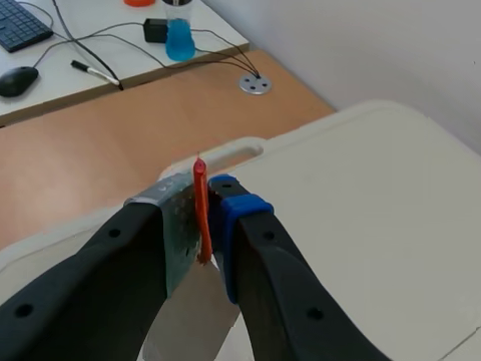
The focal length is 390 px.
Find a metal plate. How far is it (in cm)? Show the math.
Location: (254, 86)
Edges: (239, 84), (271, 84)
Apparent size = 271 - 239 = 32 px
True size: about 7.0 cm
Distance = focal length * true size / apparent size = 390 * 7.0 / 32 = 85.3 cm
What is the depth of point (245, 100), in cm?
84.1
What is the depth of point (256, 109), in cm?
82.3
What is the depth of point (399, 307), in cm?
33.8
